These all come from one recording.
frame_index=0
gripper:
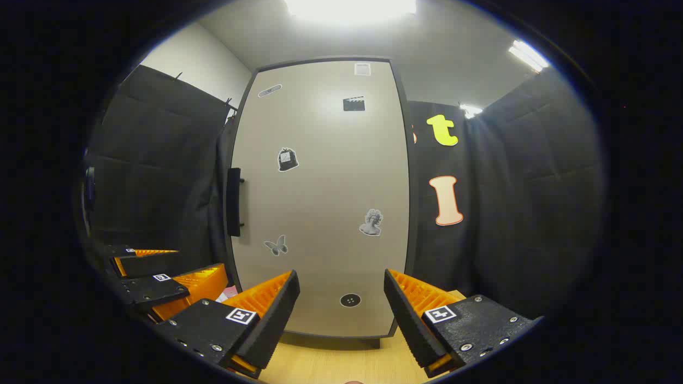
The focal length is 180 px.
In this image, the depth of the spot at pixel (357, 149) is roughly 12.3 inches.
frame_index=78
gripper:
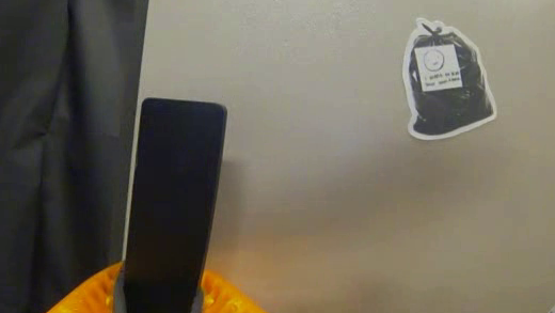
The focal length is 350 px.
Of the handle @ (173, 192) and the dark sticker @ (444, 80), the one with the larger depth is the dark sticker.
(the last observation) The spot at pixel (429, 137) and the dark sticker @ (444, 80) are 1.2 inches apart.
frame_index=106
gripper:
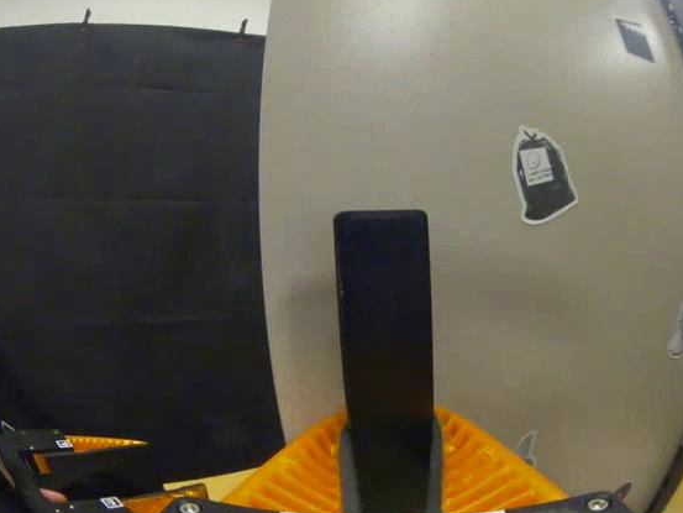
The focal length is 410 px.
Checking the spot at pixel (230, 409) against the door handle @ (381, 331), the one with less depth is the door handle @ (381, 331).
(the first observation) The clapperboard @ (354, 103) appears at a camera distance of 12.5 inches.
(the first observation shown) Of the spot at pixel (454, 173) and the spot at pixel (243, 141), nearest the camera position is the spot at pixel (243, 141).
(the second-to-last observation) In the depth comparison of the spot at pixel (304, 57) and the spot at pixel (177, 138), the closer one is the spot at pixel (177, 138).
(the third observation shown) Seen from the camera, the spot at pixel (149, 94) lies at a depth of 28.7 inches.
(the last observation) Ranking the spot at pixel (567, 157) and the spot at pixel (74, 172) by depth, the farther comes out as the spot at pixel (74, 172).
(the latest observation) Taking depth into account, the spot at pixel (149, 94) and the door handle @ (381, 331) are 34.0 inches apart.
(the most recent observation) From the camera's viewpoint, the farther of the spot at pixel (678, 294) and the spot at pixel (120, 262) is the spot at pixel (120, 262).
